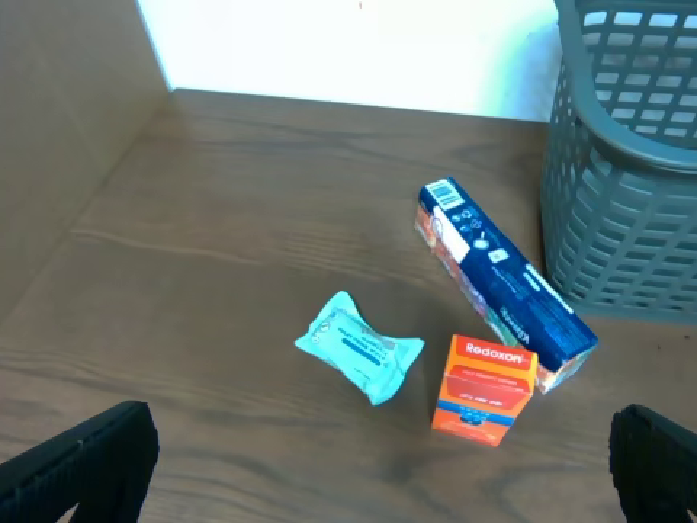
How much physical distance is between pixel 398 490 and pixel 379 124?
548 mm

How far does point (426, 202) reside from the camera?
57.5cm

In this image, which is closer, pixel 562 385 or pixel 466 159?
pixel 562 385

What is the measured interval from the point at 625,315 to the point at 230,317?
46.3cm

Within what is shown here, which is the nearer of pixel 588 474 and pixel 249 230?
pixel 588 474

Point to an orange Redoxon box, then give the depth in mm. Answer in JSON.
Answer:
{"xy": [487, 385], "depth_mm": 360}

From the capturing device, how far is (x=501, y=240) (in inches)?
20.56

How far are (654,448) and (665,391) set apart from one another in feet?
1.651

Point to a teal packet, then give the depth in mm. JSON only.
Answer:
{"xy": [356, 345], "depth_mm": 495}

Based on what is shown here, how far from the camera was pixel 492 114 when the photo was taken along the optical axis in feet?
2.497

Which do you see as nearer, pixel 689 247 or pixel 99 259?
pixel 689 247

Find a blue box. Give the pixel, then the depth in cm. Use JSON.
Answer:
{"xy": [503, 282], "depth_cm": 48.8}

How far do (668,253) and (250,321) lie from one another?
444mm

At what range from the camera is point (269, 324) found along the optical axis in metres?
0.564

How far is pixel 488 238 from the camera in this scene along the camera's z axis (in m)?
0.524

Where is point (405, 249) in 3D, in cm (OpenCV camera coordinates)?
(7.5, -1.6, 61.5)

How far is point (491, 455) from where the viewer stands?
456mm

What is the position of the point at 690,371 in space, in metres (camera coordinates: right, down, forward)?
(0.373, 0.120, 0.486)

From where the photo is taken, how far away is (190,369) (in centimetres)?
53.8

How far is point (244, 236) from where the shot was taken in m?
0.649
